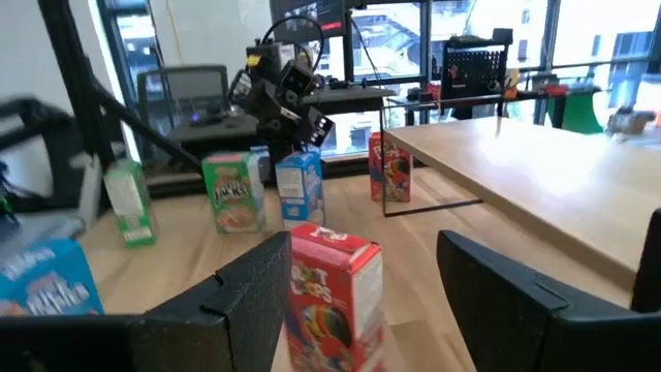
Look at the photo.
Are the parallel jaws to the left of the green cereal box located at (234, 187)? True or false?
False.
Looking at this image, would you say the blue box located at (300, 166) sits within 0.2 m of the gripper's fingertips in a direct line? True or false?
False.
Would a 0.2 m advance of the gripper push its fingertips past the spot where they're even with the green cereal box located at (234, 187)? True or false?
False.
